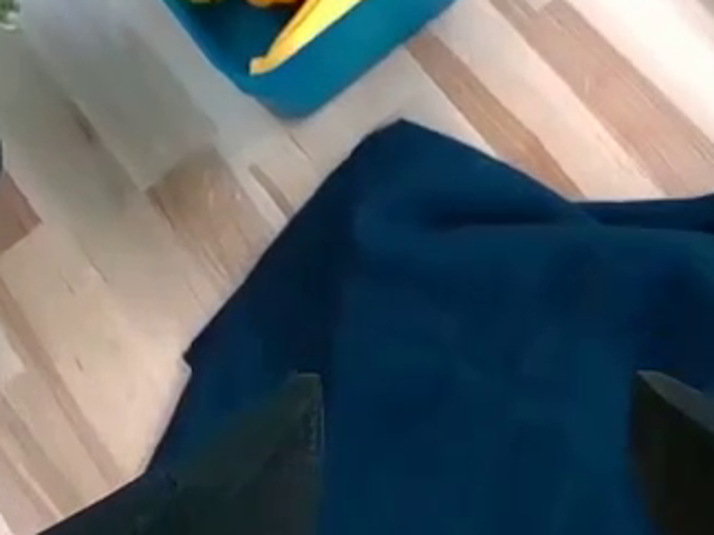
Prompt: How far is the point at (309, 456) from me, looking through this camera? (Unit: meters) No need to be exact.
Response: around 0.09m

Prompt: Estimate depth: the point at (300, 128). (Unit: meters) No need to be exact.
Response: around 0.33m

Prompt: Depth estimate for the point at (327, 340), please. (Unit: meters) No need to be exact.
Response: around 0.29m

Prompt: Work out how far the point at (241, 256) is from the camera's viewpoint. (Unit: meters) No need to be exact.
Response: around 0.32m

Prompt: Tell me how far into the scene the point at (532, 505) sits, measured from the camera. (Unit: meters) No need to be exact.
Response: around 0.28m

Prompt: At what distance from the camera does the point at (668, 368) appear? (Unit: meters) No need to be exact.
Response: around 0.28m

